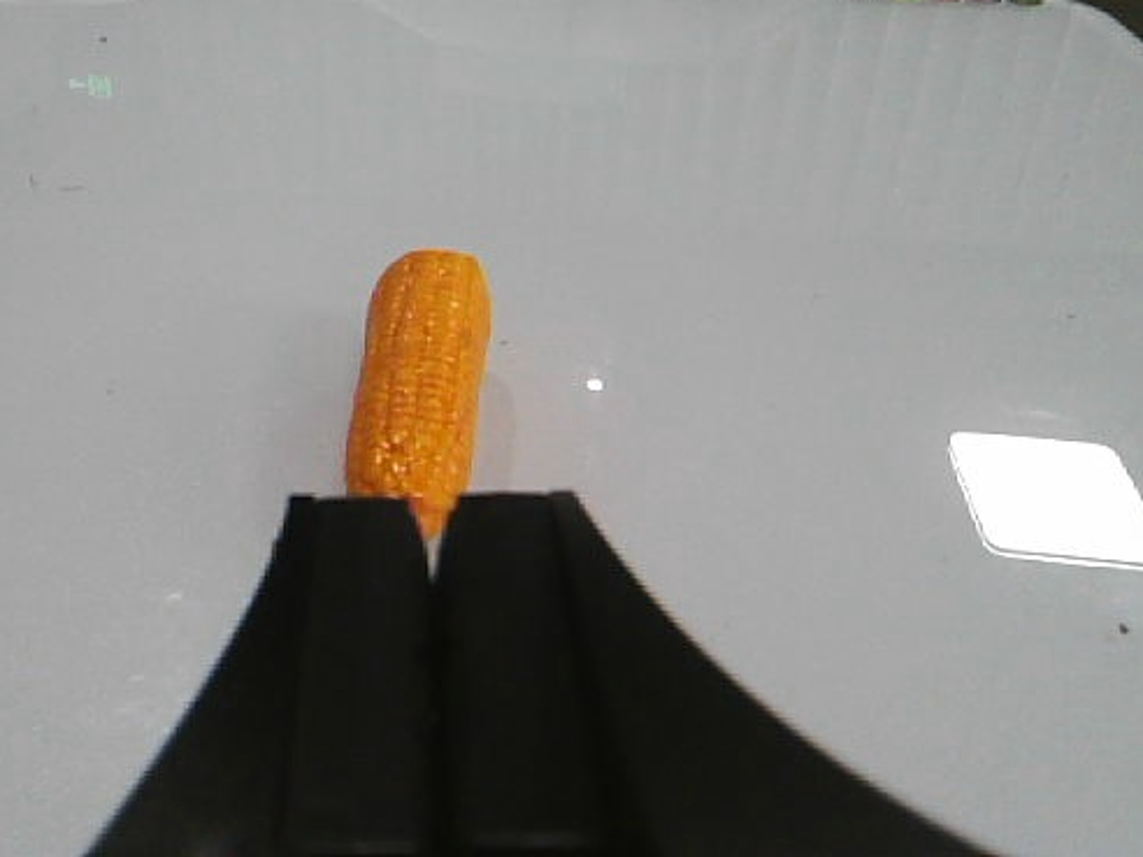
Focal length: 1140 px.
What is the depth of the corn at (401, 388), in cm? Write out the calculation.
True size ≈ 3.9 cm
Endpoints: (358, 382), (478, 399)
Size in the image = √((478 − 358)² + (399 − 382)²) = 121 px
Depth = focal length × true size ÷ size in the image = 1140 × 3.9 ÷ 121 = 36.7 cm
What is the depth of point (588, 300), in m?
0.472
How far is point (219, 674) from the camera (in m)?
0.087
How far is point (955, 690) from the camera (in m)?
0.305
